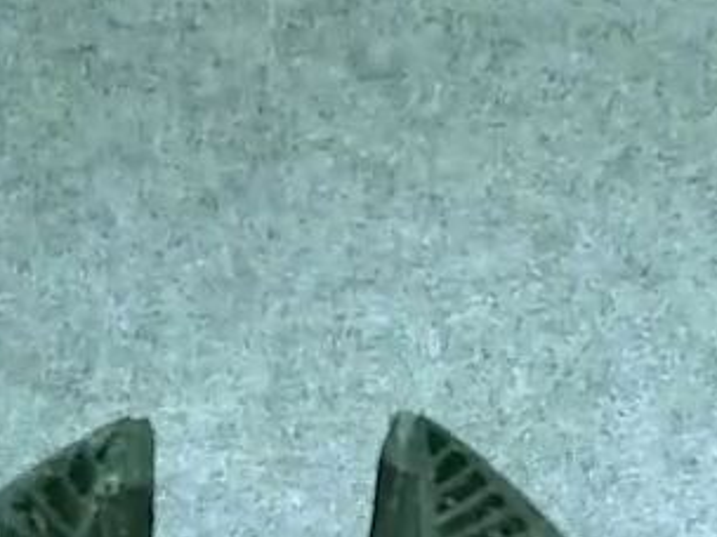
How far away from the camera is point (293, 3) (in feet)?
0.92

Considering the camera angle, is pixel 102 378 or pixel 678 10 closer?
pixel 102 378

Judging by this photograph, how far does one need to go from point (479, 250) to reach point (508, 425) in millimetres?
46

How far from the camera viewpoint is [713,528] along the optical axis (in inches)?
11.48

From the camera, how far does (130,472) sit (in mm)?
117

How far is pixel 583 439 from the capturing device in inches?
11.23

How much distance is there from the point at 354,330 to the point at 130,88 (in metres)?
0.09

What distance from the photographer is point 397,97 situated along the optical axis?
282 millimetres

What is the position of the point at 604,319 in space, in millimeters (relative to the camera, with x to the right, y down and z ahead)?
(64, 13, 290)

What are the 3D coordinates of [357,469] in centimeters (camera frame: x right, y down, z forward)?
(0.0, 5.1, 27.1)

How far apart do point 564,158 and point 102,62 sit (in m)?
0.12

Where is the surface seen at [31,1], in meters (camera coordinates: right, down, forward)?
(-0.083, -0.068, 0.263)

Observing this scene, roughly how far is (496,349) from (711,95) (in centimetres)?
9.3

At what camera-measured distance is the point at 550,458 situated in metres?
0.28

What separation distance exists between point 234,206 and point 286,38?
47 mm

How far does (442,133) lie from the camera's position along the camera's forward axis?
284mm

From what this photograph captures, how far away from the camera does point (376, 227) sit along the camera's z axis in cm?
27.8

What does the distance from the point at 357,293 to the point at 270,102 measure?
0.178ft

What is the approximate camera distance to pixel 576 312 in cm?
28.8
